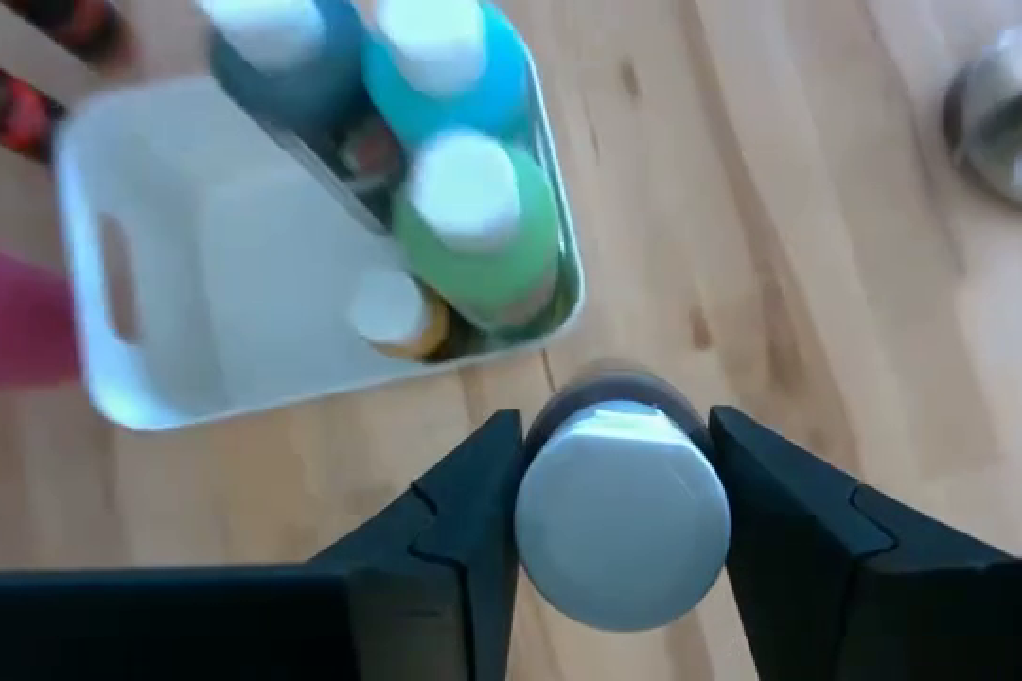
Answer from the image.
A grasp on the white-capped dark paint bottle requires a jaw opening of about 3 centimeters.
The distance from the camera to the white-capped dark paint bottle is 8 centimeters.
